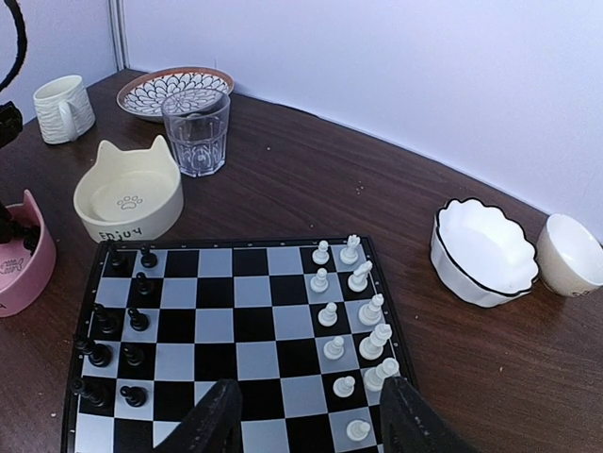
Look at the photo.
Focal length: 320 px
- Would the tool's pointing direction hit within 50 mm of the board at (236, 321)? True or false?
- False
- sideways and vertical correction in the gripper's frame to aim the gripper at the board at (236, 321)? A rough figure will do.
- The gripper should go 59 mm left and 85 mm down.
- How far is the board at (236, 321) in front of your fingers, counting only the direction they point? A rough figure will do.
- The board at (236, 321): 133 mm.
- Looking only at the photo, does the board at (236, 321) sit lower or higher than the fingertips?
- The board at (236, 321) is higher in the photo.
